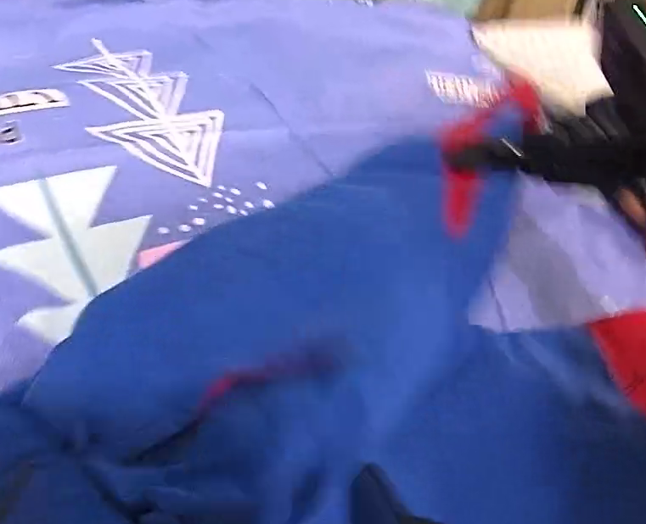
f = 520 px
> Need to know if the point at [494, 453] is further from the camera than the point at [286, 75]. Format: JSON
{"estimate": false}
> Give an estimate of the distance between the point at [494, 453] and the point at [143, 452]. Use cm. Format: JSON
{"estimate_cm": 17.7}
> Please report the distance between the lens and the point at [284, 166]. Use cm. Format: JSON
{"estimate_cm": 38.9}
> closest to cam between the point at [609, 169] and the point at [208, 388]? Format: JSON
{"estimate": "point at [208, 388]"}
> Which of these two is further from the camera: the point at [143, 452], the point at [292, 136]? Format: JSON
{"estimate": "point at [292, 136]"}
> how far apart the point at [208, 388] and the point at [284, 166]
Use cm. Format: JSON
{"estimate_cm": 23.5}
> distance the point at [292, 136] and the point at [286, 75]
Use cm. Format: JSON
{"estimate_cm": 10.2}
